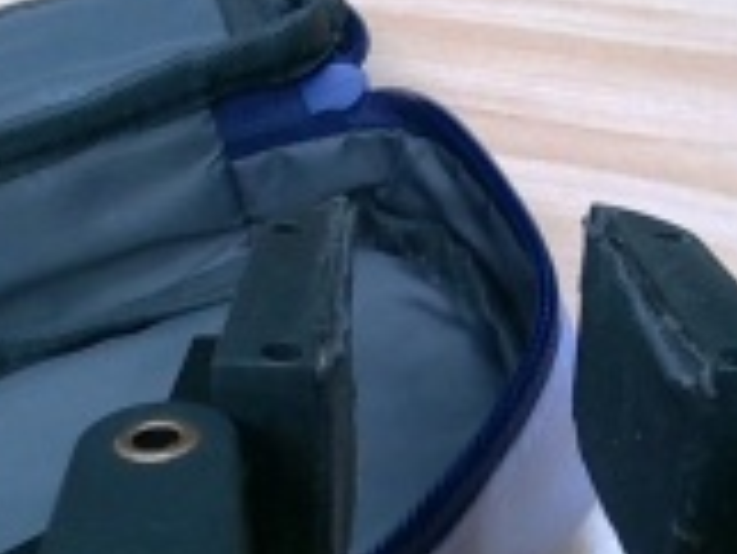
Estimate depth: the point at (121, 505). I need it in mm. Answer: 66 millimetres
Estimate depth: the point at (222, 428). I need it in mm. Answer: 74 millimetres
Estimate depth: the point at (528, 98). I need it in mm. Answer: 244 millimetres
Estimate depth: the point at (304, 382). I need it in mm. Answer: 77 millimetres
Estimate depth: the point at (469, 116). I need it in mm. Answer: 241 millimetres
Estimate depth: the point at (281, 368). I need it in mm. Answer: 77 millimetres
